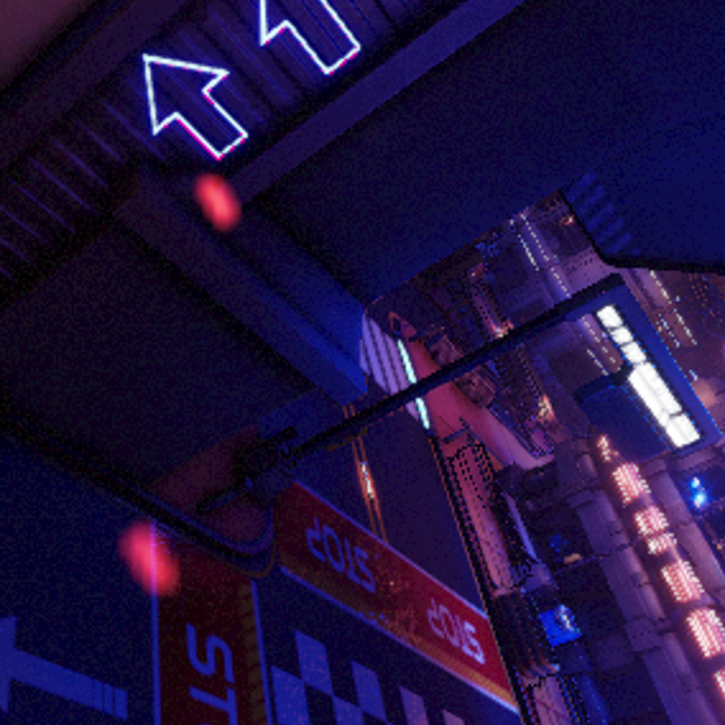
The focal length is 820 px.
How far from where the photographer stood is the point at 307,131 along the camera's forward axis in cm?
865

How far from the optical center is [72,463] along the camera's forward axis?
37.3ft

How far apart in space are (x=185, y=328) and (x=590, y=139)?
5.15 m

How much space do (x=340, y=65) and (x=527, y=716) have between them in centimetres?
1913

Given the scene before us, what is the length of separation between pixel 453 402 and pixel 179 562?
21689 millimetres

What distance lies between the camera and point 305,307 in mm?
10348

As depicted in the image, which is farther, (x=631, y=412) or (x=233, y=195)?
(x=631, y=412)

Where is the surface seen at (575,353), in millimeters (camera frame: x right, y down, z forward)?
(13837, -623, 60639)

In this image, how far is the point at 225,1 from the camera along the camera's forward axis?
7.68m

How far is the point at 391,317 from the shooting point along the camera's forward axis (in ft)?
108

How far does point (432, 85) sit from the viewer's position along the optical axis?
29.3 ft

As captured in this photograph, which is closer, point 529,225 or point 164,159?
point 164,159

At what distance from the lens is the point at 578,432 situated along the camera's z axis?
197ft

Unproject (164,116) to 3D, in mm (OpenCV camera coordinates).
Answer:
(-2113, -2600, 8350)

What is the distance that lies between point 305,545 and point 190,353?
291 inches

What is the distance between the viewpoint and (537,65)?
29.7 ft

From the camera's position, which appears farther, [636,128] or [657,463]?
[657,463]

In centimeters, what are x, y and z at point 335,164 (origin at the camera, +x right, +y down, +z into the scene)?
(-37, -224, 937)

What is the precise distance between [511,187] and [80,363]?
5725 millimetres

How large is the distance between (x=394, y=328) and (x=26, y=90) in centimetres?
2501

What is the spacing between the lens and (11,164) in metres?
8.08

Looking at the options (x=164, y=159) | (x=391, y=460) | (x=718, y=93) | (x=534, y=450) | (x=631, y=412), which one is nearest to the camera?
(x=164, y=159)

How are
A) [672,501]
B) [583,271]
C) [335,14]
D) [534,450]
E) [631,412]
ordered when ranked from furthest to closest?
[583,271] > [534,450] > [672,501] > [631,412] > [335,14]
